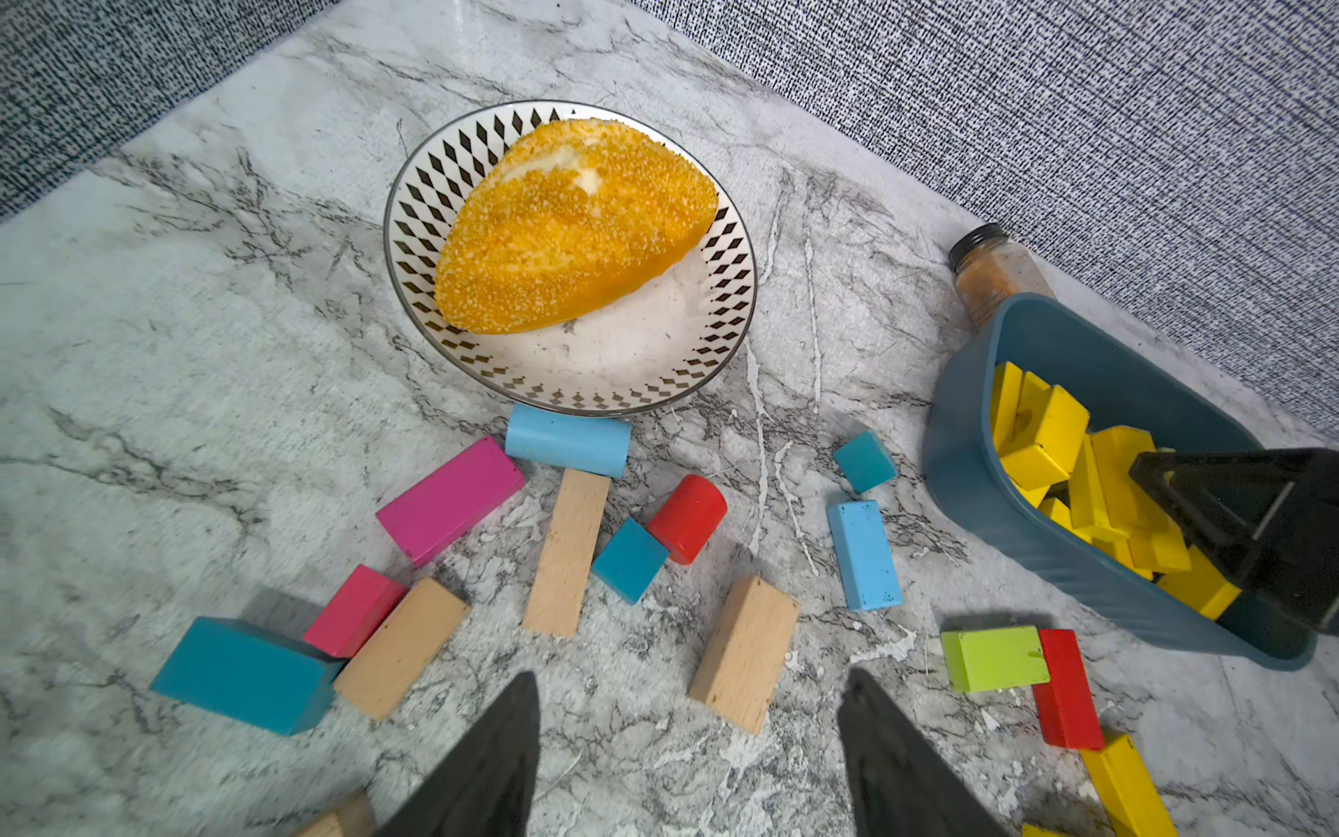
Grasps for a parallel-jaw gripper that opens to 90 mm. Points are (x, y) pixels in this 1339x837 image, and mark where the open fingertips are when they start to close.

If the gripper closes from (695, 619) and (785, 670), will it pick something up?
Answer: Yes

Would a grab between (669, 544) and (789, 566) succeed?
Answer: No

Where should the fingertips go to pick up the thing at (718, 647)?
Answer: [[663, 653], [807, 648]]

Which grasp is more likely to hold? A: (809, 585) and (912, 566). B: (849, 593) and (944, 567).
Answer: A

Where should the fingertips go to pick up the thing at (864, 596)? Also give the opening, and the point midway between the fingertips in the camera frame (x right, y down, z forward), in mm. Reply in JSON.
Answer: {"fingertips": [[809, 575], [905, 544]], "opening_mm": 70, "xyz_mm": [104, 74, 277]}

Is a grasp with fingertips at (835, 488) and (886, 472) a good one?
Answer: Yes

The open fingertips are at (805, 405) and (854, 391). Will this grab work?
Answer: No

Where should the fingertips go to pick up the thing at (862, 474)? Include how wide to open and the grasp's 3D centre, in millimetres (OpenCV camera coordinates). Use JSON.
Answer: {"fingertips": [[847, 515], [854, 420]], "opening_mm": 61, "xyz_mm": [104, 23, 292]}

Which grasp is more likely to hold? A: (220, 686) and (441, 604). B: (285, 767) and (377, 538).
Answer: B

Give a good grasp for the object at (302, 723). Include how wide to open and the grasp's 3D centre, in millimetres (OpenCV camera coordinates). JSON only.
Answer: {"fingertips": [[275, 757], [393, 545]], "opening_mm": 80, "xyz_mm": [-145, 85, 196]}

